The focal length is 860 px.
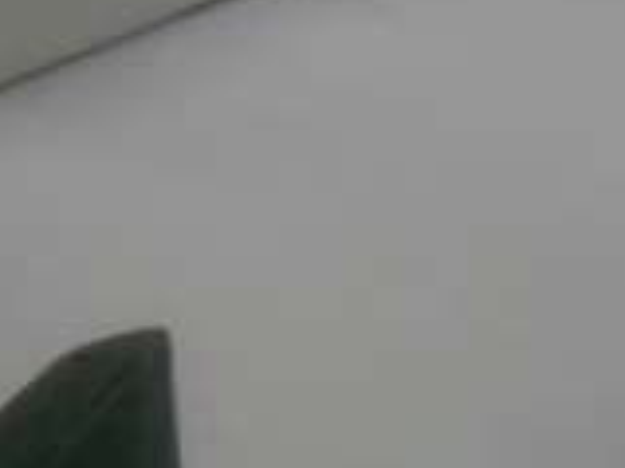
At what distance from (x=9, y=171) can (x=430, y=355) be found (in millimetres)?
182

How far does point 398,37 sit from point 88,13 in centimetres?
13.5

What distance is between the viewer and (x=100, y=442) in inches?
3.11

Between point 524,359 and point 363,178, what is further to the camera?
point 363,178

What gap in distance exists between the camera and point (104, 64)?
1.298 feet

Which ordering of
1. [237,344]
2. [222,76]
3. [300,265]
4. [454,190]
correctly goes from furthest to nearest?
[222,76]
[454,190]
[300,265]
[237,344]

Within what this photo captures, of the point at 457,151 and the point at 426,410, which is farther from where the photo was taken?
the point at 457,151

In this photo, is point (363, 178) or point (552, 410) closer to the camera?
point (552, 410)

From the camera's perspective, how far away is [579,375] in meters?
0.224

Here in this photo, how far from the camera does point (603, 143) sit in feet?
1.029

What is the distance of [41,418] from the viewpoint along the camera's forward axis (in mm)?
79

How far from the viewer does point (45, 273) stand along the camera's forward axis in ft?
0.930

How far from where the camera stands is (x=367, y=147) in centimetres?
32.5

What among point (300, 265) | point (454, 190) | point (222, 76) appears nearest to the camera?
point (300, 265)

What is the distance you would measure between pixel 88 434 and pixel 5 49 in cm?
33.0

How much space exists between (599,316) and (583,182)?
2.73 inches

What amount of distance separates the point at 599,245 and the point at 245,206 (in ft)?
0.396

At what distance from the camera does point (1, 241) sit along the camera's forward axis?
300mm

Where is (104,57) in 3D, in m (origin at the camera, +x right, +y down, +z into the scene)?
(-0.090, -0.077, 0.402)

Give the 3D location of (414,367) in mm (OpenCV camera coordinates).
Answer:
(29, 37, 234)

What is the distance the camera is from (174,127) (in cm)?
34.9

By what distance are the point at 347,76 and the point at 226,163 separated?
0.077 metres

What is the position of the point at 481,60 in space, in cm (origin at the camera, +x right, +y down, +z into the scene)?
(7.4, -7.4, 37.2)
